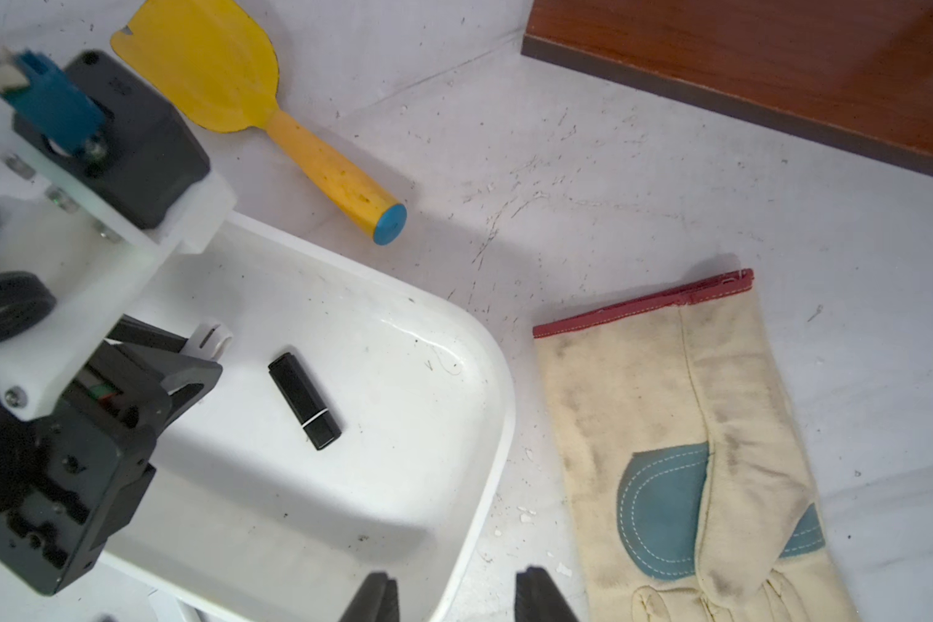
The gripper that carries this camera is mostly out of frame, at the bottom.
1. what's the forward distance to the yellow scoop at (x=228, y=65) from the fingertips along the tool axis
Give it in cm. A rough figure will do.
24 cm
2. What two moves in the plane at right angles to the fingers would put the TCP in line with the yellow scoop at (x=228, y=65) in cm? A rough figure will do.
14 cm left, then 12 cm up
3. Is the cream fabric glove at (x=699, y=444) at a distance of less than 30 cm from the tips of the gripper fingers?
yes
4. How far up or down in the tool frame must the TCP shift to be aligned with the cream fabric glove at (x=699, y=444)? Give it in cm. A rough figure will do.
6 cm down
